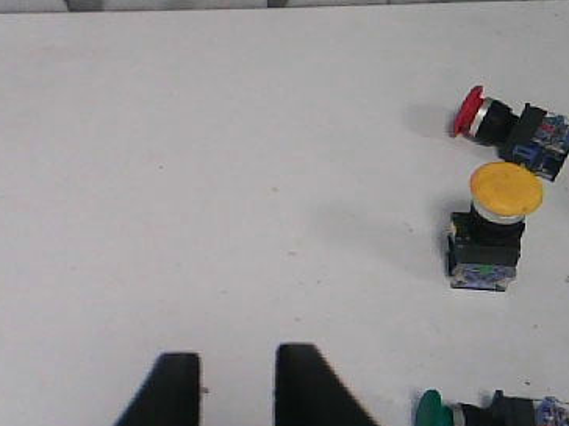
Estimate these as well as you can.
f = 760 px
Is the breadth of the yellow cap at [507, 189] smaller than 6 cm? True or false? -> true
